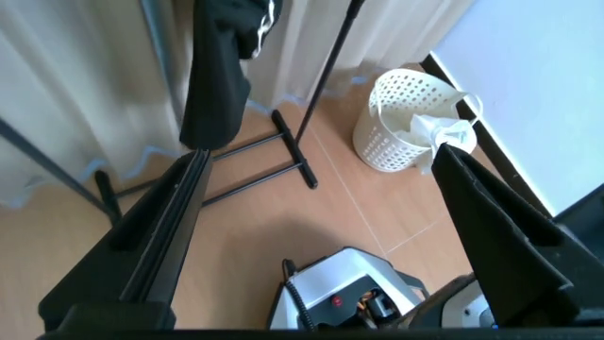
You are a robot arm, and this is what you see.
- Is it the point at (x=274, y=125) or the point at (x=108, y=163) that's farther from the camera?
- the point at (x=274, y=125)
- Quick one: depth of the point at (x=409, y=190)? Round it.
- 147cm
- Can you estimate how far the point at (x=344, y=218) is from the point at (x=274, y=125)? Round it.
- 55cm
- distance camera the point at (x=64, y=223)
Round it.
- 113cm
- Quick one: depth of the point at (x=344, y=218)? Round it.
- 135cm
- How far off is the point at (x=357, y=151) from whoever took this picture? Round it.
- 147cm
